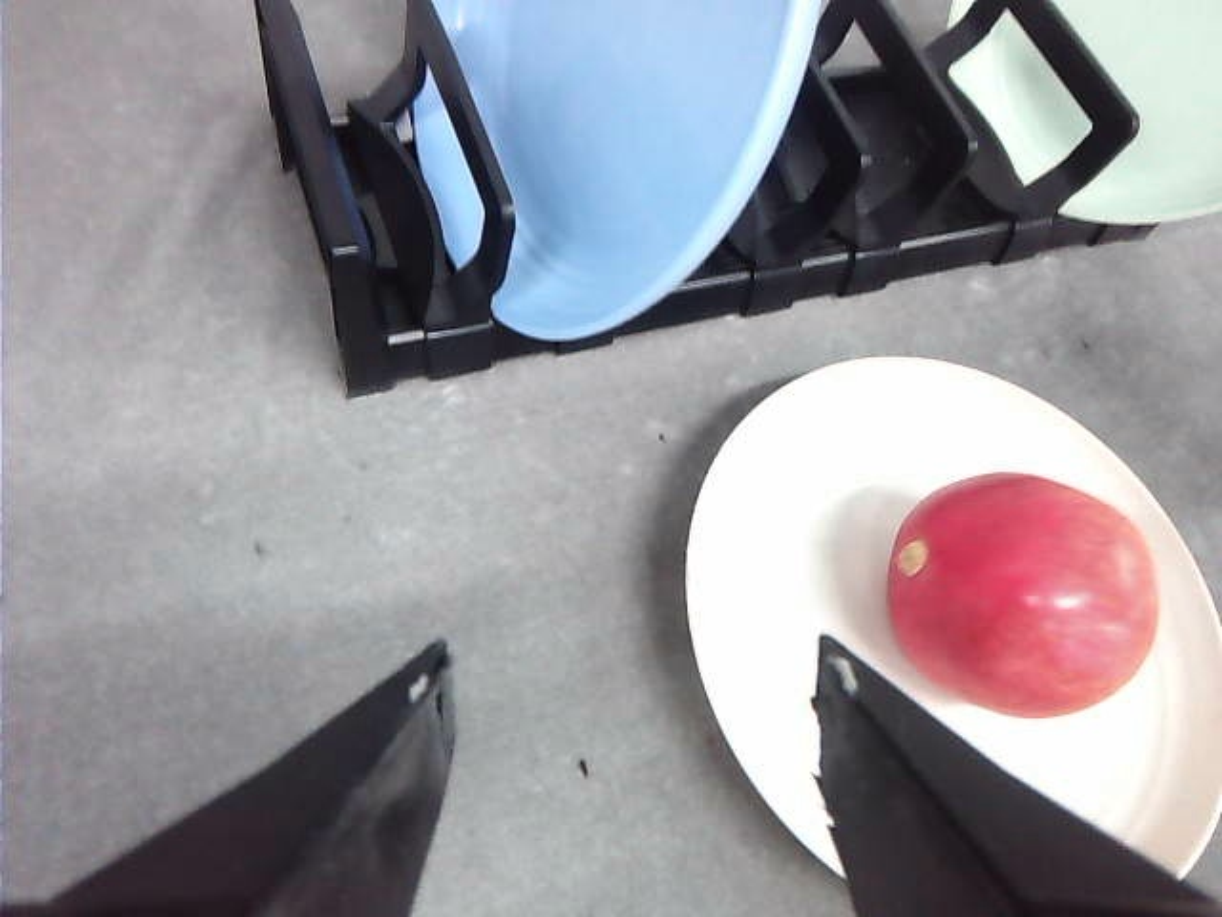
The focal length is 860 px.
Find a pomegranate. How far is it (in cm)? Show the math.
Pixel: (1020, 581)
Opposite edges: (1022, 474), (1022, 715)
Apparent span = 715 - 474 = 241 px
Real span ≈ 7.5 cm
Depth = focal length × real span / apparent span = 860 × 7.5 / 241 = 26.8 cm
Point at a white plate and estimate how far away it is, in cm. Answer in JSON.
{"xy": [808, 491], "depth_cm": 33.1}
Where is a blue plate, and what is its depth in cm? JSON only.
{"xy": [634, 115], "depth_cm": 28.4}
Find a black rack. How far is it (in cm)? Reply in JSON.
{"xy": [888, 182], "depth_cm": 40.8}
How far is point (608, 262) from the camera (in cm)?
29.8
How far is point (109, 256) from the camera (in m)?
0.320
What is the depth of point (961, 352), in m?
0.392
